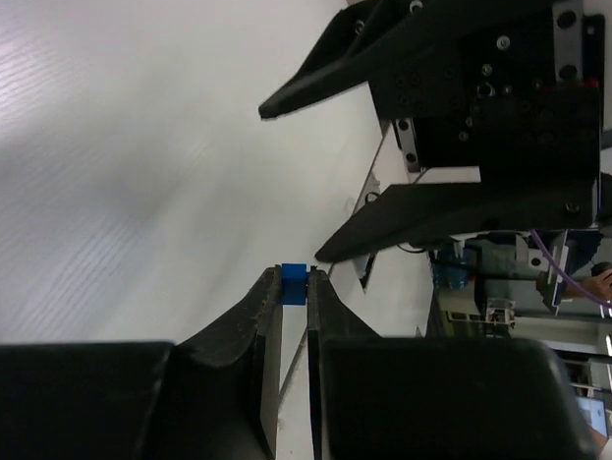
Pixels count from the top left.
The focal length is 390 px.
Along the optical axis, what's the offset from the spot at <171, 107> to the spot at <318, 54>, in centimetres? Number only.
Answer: -14.9
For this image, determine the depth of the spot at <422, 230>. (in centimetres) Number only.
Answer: 18.1
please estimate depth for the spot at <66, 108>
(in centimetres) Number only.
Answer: 25.0
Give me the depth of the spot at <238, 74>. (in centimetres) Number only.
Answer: 40.5
